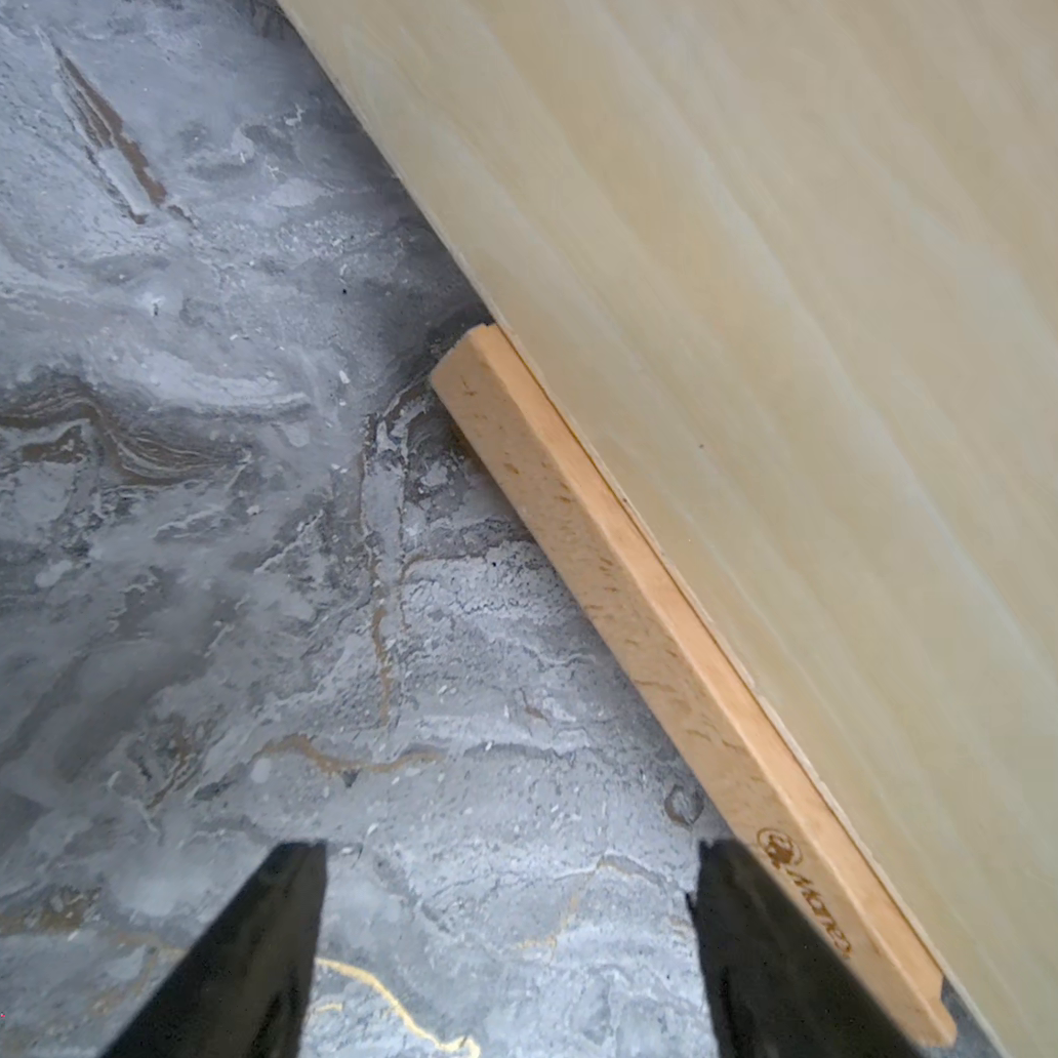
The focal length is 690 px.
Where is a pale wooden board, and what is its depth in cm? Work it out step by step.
Pixel: (697, 695)
Edges: (457, 347), (936, 1044)
Span in the image = sqrt((936 - 457)**2 + (1044 - 347)**2) = 846 px
True span ~ 20.4 cm
Distance from the camera = focal length * true span / span in the image = 690 * 20.4 / 846 = 16.6 cm
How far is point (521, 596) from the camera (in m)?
0.21
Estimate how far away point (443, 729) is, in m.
0.18
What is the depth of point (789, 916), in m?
0.08
